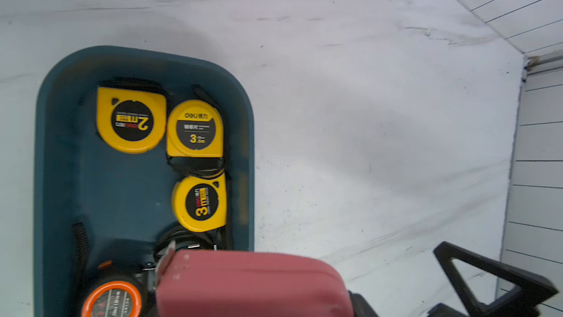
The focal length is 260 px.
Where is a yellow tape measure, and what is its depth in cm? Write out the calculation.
Position in the image: (130, 113)
Edge pixels: (126, 152), (133, 90)
Size in the image = sqrt((133 - 126)^2 + (152 - 90)^2) = 62 px
True size: about 5.4 cm
Distance from the camera = focal length * true size / size in the image = 260 * 5.4 / 62 = 22.6 cm
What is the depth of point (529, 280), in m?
0.190
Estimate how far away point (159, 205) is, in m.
0.272
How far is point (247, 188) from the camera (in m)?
0.247
